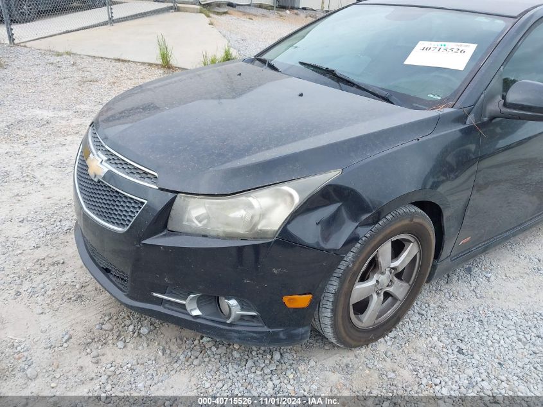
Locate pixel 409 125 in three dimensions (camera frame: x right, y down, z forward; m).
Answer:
(0.65, -0.37, 2.21)

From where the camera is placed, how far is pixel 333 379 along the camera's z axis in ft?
7.44

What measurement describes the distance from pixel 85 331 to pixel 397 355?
1.62m

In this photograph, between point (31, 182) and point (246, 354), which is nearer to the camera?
point (246, 354)

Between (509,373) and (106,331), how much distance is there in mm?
2070

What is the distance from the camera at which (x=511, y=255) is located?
11.1 ft

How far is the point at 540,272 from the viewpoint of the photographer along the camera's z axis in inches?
126

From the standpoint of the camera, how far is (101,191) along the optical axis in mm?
2211

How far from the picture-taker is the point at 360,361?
2.39m

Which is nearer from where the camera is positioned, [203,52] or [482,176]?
[482,176]

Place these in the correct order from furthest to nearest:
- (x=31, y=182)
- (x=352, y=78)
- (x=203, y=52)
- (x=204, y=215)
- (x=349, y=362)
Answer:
(x=203, y=52)
(x=31, y=182)
(x=352, y=78)
(x=349, y=362)
(x=204, y=215)

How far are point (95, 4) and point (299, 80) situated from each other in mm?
10462

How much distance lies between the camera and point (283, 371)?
2295 millimetres

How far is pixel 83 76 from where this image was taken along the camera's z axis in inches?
271

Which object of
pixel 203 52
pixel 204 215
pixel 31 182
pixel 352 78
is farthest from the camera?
pixel 203 52

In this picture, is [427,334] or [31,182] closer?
[427,334]

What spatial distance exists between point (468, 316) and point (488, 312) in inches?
5.5

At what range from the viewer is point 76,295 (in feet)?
8.83

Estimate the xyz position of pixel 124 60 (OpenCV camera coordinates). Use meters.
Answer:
(-2.42, -2.36, 7.75)

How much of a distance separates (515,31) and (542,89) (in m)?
0.47

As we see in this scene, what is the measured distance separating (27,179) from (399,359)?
3.22 m

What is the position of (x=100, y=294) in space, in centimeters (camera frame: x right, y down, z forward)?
(-99, 53, 271)

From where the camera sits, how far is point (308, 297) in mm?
2027
